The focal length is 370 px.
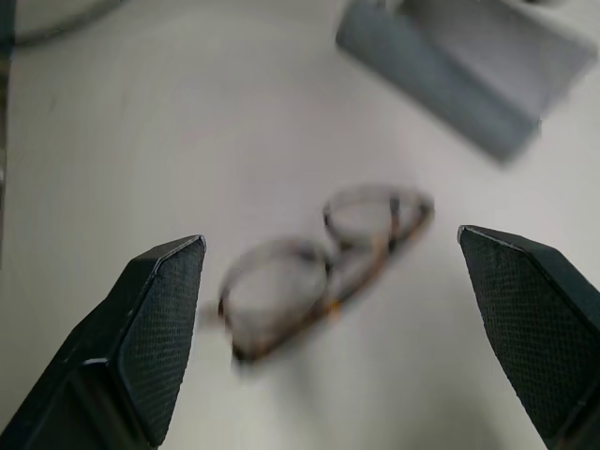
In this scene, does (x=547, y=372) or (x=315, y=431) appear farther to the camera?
(x=315, y=431)

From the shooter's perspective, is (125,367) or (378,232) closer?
(125,367)

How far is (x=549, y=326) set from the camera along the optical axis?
0.065 meters

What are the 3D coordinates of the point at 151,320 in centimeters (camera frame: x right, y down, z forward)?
(-2.6, 1.8, 6.6)

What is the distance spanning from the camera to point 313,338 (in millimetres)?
165

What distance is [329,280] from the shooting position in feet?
0.597

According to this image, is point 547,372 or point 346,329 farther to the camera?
point 346,329

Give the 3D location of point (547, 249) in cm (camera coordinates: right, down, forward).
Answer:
(5.0, 0.6, 7.3)

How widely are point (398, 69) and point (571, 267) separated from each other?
0.714 feet

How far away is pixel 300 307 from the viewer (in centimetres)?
17.3

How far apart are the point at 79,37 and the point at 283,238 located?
19.4cm

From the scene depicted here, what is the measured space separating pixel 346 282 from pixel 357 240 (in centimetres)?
2.6

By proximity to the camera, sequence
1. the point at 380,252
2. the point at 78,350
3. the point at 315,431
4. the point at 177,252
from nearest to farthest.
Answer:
the point at 78,350 < the point at 177,252 < the point at 315,431 < the point at 380,252

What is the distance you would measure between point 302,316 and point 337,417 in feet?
0.146

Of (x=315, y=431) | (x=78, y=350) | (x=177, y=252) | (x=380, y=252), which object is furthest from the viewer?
(x=380, y=252)

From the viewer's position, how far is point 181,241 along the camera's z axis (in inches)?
3.59

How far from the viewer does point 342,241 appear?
0.638 ft

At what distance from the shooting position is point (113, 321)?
6.0cm

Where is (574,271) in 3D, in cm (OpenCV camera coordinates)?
(5.1, 0.9, 6.8)

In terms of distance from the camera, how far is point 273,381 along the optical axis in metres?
0.151

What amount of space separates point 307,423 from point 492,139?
204 mm

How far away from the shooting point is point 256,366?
0.154 meters

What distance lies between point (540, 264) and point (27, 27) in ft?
1.002
